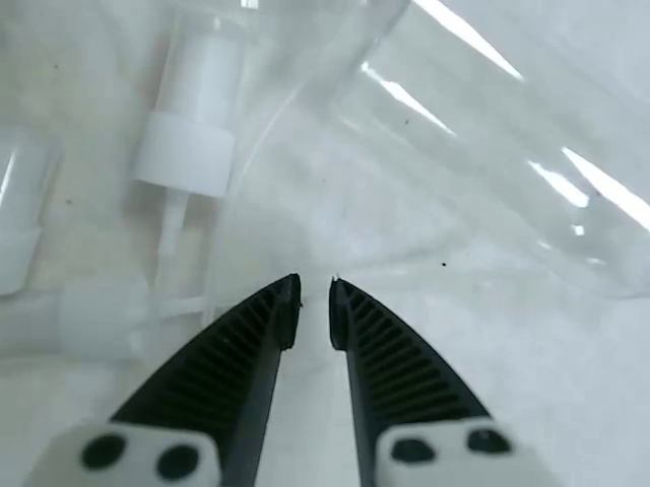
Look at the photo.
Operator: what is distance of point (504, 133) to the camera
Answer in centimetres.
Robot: 14.7 centimetres.
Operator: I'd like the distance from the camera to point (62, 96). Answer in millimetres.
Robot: 134 millimetres.
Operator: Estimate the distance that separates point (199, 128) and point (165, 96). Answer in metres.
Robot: 0.013 metres.
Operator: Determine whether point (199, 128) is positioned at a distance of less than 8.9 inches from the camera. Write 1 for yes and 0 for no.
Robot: 1
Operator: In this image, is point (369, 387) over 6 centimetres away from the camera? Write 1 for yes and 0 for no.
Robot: 1
